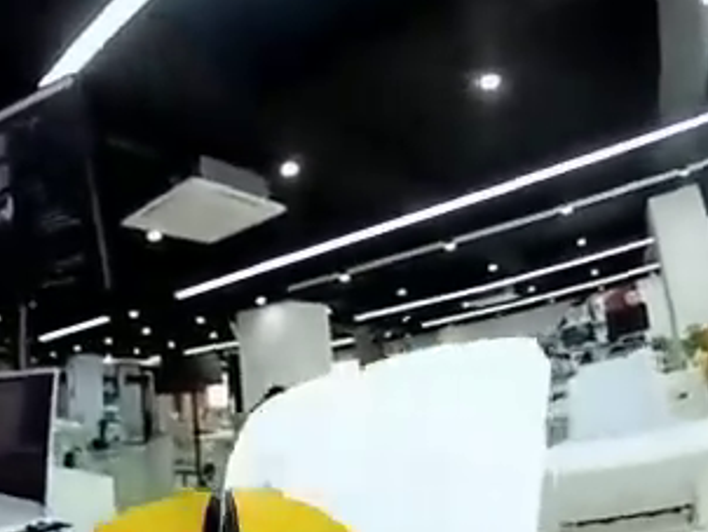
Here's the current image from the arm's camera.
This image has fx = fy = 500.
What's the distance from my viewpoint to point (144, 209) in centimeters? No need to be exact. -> 335 cm.
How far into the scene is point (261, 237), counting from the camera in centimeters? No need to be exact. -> 496 cm.
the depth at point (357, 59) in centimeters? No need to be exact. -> 279 cm.
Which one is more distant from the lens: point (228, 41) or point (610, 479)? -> Point (228, 41).
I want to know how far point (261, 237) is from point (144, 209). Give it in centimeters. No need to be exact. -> 171 cm.
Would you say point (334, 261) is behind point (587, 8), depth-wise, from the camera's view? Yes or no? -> Yes.
